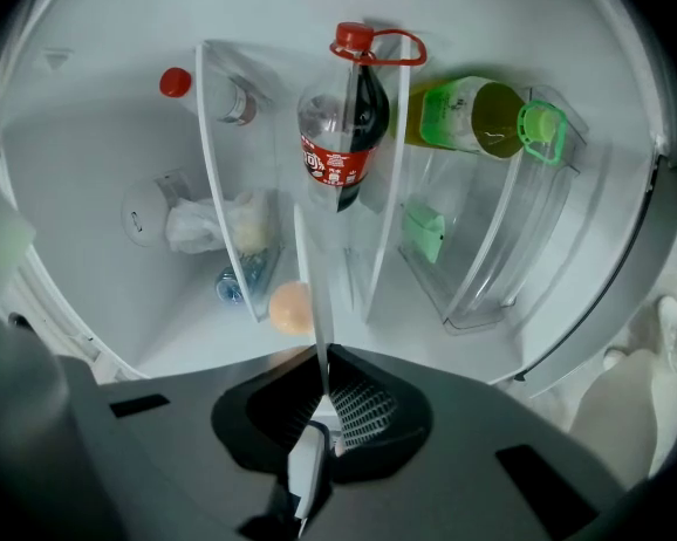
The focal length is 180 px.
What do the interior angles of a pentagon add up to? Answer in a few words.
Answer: 540 degrees
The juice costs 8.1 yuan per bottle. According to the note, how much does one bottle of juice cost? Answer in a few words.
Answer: 8.1 yuan
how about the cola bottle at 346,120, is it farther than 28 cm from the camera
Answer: No.
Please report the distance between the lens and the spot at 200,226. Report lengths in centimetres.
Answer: 27.4 cm.
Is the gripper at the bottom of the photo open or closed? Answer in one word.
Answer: Closed
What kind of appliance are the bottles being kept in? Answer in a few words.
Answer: Inside a refrigerator
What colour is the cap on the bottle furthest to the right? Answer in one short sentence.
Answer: The cap is green.
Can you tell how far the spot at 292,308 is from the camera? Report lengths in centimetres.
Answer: 12.7 cm.
